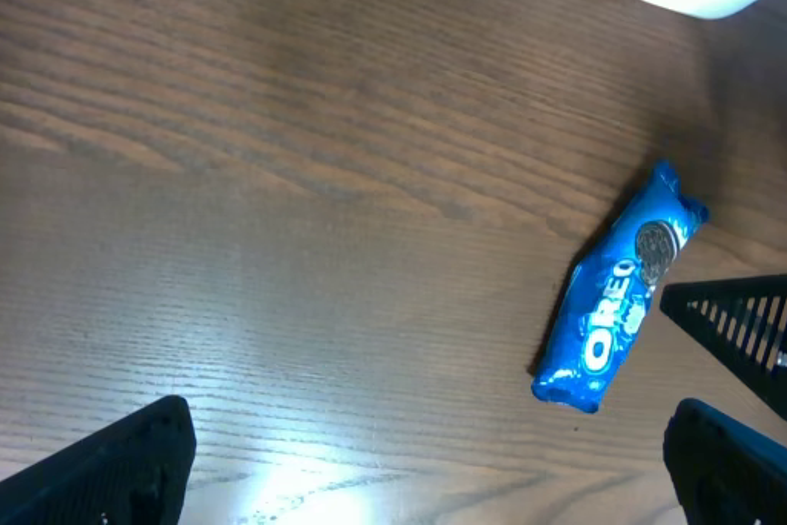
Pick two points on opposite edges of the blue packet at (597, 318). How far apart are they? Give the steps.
Real span ≈ 18.7 cm
Edges: (550, 402), (677, 179)
Span in pixels = √((677 - 550)² + (402 - 179)²) = 257 px
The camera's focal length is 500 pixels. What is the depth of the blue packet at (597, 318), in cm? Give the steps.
Depth = focal length · real span / span in pixels = 500 · 18.7 / 257 = 36.4 cm
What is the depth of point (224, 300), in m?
0.30
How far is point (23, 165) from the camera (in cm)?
26.9
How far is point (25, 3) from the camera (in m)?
0.26
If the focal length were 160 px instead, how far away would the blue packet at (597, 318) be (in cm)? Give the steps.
Depth = focal length · real span / span in pixels = 160 · 18.7 / 257 = 11.6 cm
